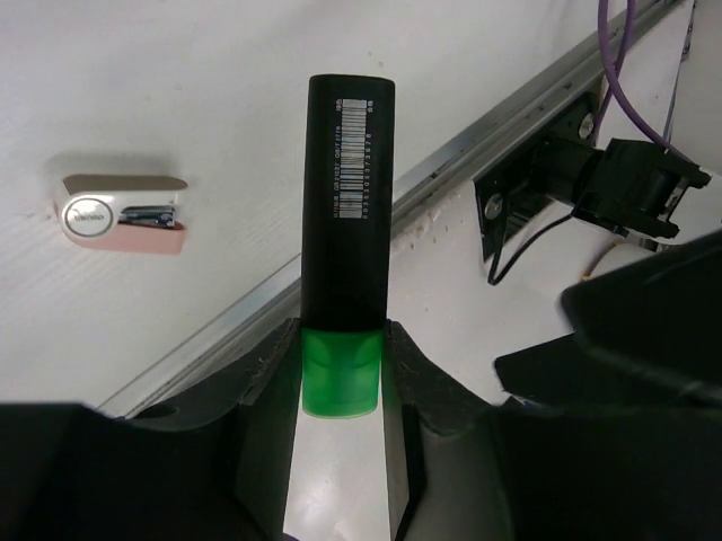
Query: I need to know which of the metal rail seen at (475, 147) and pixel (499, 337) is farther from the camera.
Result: pixel (499, 337)
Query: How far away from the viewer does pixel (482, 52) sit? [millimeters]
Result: 359
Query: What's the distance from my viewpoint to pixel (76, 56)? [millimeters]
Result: 201
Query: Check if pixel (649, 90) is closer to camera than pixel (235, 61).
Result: no
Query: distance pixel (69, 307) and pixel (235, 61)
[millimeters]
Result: 169
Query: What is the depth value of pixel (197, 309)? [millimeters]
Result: 306
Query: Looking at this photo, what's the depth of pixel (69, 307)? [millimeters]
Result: 251
